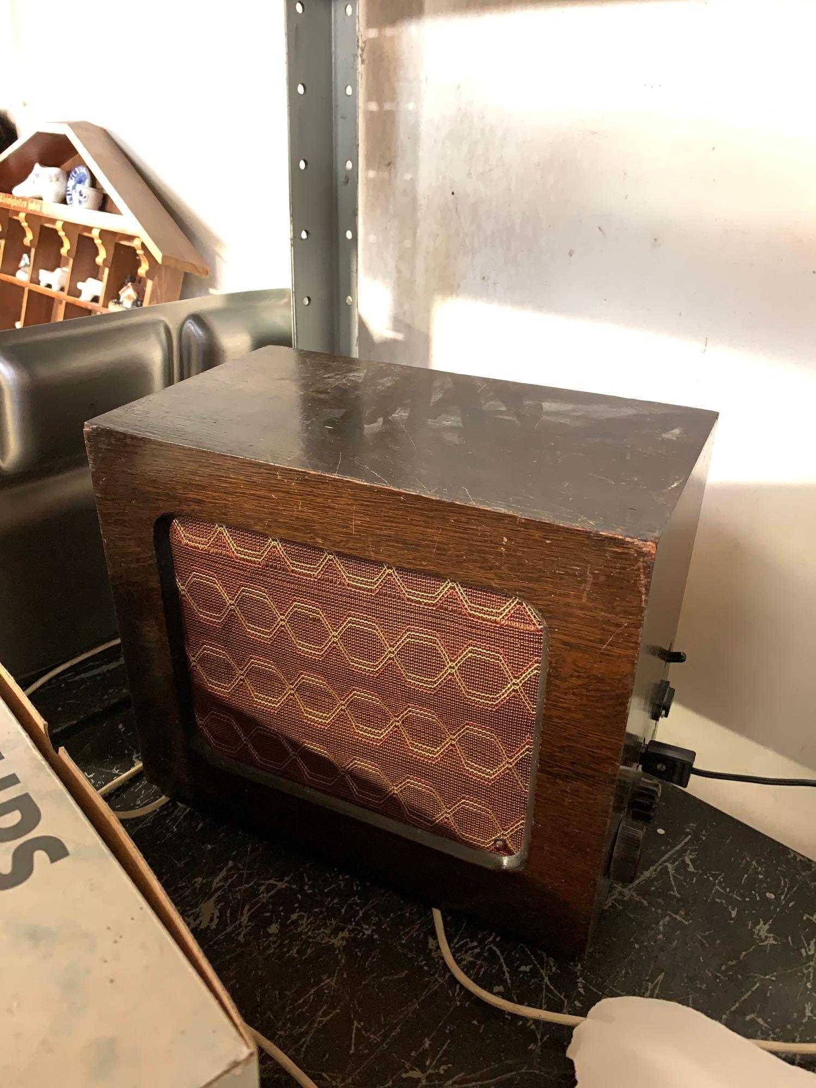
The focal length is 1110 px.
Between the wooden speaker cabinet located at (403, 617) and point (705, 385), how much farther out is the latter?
16.0 centimeters.
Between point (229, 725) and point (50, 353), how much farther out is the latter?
12.6 centimeters.
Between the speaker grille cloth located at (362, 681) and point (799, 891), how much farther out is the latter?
10.3 centimeters.
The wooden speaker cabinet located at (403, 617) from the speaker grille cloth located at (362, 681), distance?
6.0 centimeters.
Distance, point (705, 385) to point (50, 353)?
49.4 centimeters.
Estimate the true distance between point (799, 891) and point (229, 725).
40.4 centimeters.
